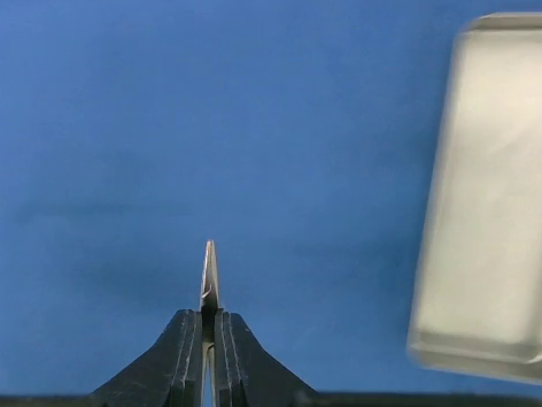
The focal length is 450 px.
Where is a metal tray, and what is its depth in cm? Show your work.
Pixel: (496, 294)
Edges: (489, 375), (531, 14)
Span in pixels = sqrt((531 - 489)^2 + (375 - 14)^2) = 363 px
Physical span: about 21.8 cm
Depth = focal length * physical span / span in pixels = 450 * 21.8 / 363 = 27.0 cm
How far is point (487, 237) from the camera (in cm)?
28.0
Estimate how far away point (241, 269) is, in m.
0.330
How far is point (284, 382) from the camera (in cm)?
8.5
